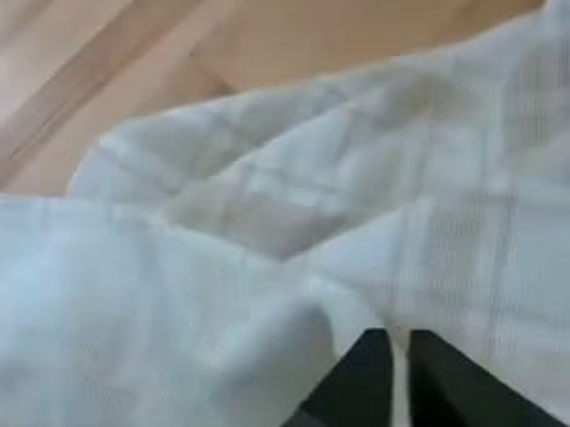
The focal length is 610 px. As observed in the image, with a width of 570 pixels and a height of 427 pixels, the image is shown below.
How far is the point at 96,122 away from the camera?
306mm

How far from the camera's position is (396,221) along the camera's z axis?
0.23m

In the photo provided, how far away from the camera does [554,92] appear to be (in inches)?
9.26

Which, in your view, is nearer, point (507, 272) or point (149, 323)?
point (507, 272)

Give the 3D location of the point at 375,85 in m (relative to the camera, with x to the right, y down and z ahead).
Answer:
(0.044, -0.061, 0.293)

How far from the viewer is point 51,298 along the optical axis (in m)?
0.28

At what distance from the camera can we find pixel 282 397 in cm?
23.0

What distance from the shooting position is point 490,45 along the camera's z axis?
0.957ft

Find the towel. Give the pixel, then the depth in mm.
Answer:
(490, 263), 211 mm

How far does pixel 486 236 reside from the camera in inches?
8.44

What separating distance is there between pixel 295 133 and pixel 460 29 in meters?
0.10

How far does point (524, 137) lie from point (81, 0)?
0.779 feet

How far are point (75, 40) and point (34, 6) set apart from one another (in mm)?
33

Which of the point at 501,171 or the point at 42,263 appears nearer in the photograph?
the point at 501,171

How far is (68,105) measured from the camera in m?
0.31

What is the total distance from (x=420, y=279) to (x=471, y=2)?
0.543ft

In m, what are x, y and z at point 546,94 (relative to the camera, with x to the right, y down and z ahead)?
(0.105, -0.048, 0.236)
